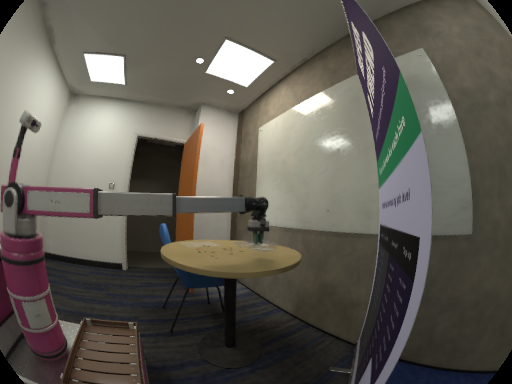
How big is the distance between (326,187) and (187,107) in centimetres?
250.2

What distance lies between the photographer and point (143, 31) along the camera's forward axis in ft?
3.371

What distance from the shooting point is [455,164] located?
1.715ft

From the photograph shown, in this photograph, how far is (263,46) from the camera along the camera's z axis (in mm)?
1424

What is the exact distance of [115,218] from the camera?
1.993m

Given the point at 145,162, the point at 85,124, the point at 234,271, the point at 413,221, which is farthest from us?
the point at 145,162

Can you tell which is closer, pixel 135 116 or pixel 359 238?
pixel 359 238

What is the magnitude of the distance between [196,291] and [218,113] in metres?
2.528

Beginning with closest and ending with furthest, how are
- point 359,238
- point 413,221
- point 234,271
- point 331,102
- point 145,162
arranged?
point 413,221, point 234,271, point 359,238, point 331,102, point 145,162

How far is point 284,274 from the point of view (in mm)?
1574

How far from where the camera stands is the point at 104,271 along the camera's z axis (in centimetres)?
168.7

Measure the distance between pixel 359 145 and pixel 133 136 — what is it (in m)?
2.825

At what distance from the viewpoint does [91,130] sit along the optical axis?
1.800 meters

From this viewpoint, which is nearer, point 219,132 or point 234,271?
point 234,271

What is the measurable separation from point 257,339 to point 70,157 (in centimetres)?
318.8

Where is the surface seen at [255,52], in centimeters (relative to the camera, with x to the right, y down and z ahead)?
(-0.5, -144.6, 149.3)

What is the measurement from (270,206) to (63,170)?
298.0 centimetres

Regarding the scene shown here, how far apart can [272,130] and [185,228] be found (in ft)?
4.995

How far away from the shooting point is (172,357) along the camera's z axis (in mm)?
705

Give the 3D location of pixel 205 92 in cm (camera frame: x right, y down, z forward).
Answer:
(-71.6, -141.1, 223.7)

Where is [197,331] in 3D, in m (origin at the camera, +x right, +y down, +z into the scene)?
(-0.452, 1.078, 1.059)

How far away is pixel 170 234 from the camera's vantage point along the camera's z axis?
139.15 inches

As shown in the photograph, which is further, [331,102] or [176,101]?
[176,101]
